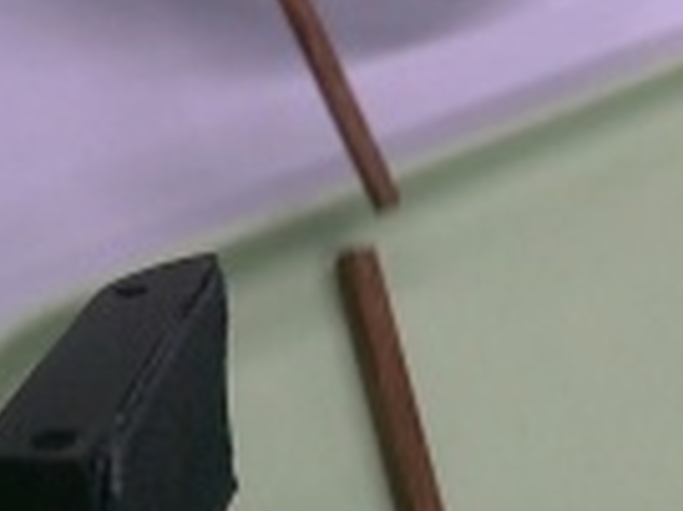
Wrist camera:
nearer the camera, pixel (260, 341) or pixel (574, 240): pixel (260, 341)
depth to pixel (366, 129): 8in
line length pixel (260, 341) to pixel (483, 250): 2in
